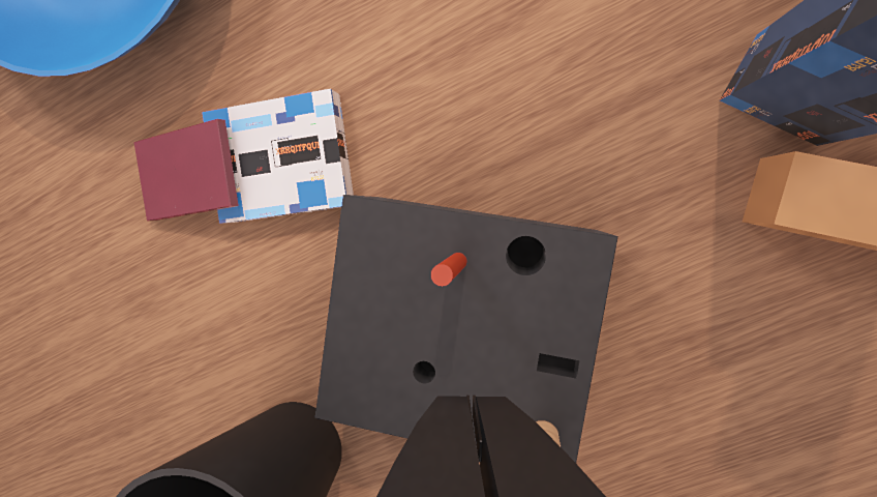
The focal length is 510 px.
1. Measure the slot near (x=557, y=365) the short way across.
0.8 centimetres
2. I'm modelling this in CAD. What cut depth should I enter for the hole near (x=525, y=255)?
3.1 centimetres
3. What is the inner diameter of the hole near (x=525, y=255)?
1.8 centimetres
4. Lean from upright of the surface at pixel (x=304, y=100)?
90°
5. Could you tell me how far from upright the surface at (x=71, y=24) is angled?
62°
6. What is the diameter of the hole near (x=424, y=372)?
1.1 centimetres
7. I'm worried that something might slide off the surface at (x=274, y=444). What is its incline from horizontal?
83°
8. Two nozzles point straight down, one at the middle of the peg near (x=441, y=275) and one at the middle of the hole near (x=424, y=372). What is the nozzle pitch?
5.4 centimetres
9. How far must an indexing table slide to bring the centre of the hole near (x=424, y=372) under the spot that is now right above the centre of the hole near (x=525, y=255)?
7.1 centimetres
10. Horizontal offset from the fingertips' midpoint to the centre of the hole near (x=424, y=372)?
4.2 centimetres
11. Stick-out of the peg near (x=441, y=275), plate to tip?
4.7 centimetres
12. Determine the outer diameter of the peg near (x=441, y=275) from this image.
0.8 centimetres
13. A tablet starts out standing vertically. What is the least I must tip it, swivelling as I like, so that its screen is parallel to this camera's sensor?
80°
